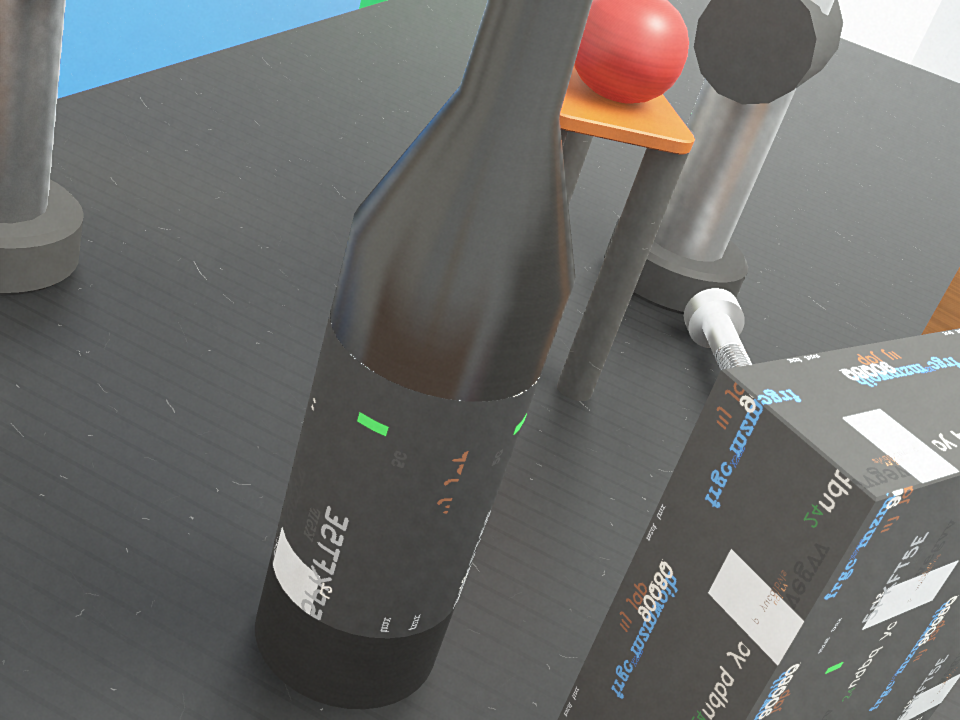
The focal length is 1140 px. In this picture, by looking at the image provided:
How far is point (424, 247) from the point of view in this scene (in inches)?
13.58

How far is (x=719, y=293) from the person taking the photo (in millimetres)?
765

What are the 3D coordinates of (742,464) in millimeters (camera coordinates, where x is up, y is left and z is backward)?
(-31, -78, -339)

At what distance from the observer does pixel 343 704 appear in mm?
440

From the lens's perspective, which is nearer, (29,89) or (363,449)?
(363,449)

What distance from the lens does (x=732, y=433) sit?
341 millimetres

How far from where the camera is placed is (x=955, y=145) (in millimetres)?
1419

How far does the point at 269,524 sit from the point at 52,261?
0.206 metres

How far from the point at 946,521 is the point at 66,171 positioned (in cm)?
58.8

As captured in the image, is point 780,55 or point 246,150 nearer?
point 780,55

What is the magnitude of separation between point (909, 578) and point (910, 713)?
13.2cm

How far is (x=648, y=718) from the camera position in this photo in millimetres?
384

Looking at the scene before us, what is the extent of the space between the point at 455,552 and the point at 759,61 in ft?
1.450

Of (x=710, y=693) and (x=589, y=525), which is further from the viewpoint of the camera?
(x=589, y=525)

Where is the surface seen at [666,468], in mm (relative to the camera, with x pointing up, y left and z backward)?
(-61, -105, -642)

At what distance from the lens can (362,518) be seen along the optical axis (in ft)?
1.289

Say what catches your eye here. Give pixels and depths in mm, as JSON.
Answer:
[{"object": "bolt", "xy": [717, 326], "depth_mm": 749}]

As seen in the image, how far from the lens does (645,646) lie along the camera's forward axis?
0.381 m
